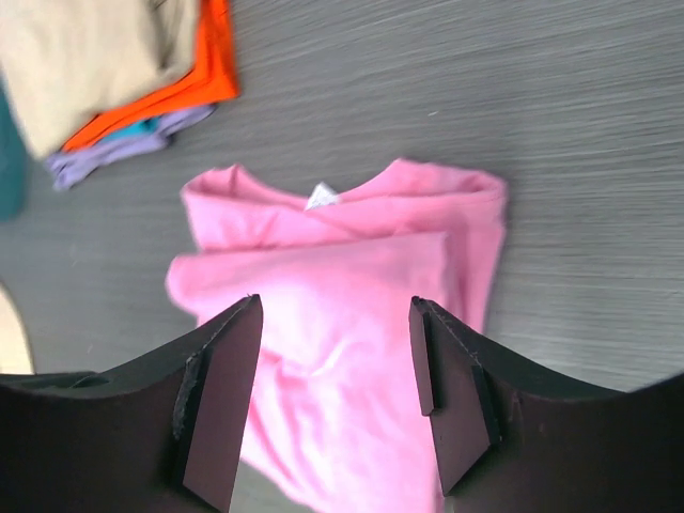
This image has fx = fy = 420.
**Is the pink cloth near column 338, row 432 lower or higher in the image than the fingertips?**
In the image, the pink cloth near column 338, row 432 appears lower than the fingertips.

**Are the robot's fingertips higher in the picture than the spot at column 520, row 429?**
Yes.

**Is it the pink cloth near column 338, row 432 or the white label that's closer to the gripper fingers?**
It's the pink cloth that's closer.

